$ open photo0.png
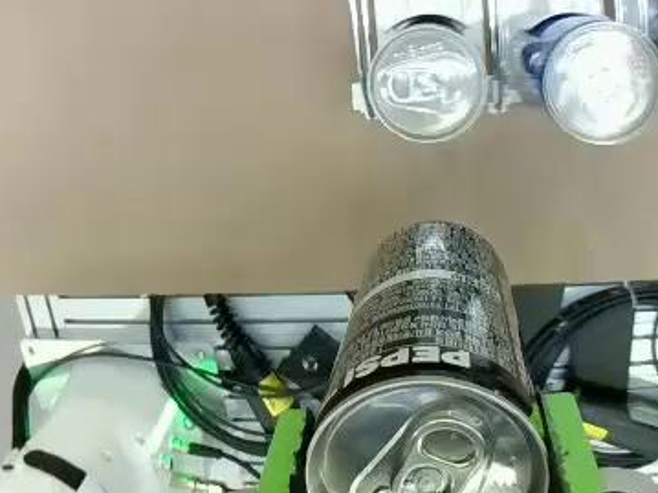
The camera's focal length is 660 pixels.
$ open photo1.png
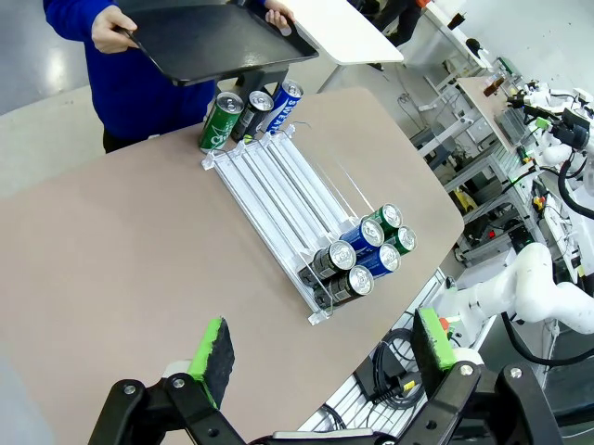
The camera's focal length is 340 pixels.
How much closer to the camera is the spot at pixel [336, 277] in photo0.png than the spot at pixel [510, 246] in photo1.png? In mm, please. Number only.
1708
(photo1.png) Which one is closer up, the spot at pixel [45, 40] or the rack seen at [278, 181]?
rack seen at [278, 181]
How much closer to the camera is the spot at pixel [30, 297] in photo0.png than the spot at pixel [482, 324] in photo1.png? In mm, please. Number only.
177
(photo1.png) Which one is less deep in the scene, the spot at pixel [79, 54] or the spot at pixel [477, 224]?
spot at pixel [79, 54]
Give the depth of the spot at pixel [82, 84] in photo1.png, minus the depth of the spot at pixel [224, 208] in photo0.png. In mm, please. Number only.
1045
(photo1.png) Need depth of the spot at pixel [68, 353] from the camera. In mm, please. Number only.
390
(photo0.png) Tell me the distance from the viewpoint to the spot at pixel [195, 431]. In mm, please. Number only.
675
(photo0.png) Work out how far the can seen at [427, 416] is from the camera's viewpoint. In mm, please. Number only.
127
